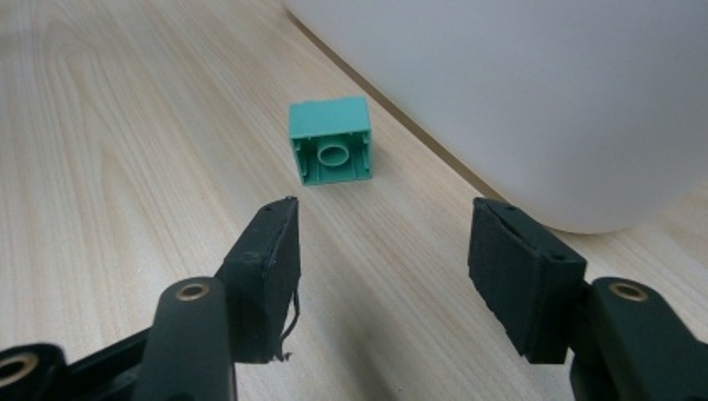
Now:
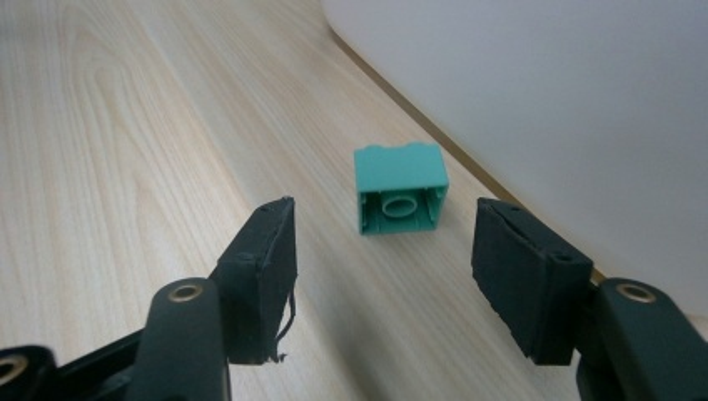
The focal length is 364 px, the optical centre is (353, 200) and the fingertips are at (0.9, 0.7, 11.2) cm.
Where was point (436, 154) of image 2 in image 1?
[362, 104]
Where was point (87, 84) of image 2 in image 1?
[58, 67]
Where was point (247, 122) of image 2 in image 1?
[207, 95]
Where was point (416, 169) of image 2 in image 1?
[344, 118]
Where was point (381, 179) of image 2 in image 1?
[311, 127]
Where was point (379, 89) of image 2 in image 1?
[330, 60]
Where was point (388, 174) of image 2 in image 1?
[318, 123]
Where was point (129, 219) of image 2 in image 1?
[95, 182]
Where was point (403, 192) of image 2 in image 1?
[332, 140]
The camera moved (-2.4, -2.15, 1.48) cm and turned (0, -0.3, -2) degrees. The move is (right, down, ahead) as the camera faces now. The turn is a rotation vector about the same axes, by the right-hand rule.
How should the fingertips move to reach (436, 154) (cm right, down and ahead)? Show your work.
In image 1: (362, 104)
Lens distortion: small
Without the rotation = (362, 104) rotated by (0, 0.3, 2) degrees = (367, 104)
Disparity in x = 367 − 436 = -69 px
Pixels from centre = 367 − 353 = 14 px
Depth = (focal length × move right − pixels from centre × move ahead) ÷ disparity = (364 × (-2.4) − 14 × 1.48) ÷ (-69) = (-873.6 − 20.72) ÷ (-69) = -894.32 ÷ (-69) = 13.0 cm
Right of the camera = (x − centre x) × depth ÷ focal length = (436 − 353) × 13.0 ÷ 364 = 3.0 cm
Down from the camera = (y − centre y) × depth ÷ focal length = (154 − 200) × 13.0 ÷ 364 = -1.6 cm
From the fingertips = (right, down, depth) − fingertips = (3.0, -1.6, 13.0) − (0.9, 0.7, 11.2) = (2.1, -2.3, 1.8) cm
Would the fingertips close on that exact spot? no
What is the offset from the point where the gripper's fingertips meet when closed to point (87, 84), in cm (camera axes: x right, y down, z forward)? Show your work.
In image 1: (58, 67)
Lens distortion: small
Without the rotation = (58, 67) rotated by (0, 0.3, 2) degrees = (66, 57)
Disparity in y = 57 − 84 = -27 px
Pixels from centre = 57 − 200 = -143 px
Depth = (focal length × move down − pixels from centre × move ahead) ÷ disparity = (364 × (-2.15) − (-143) × 1.48) ÷ (-27) = (-782.6 − (-211.64)) ÷ (-27) = -570.96 ÷ (-27) = 21.1 cm
Right of the camera ≈ -15.6 cm
Down from the camera ≈ -6.8 cm
From the fingertips = (right, down, depth) − fingertips = (-15.6, -6.8, 21.1) − (0.9, 0.7, 11.2) = (-16.5, -7.5, 9.9) cm
Would the fingertips close on that exact spot? no
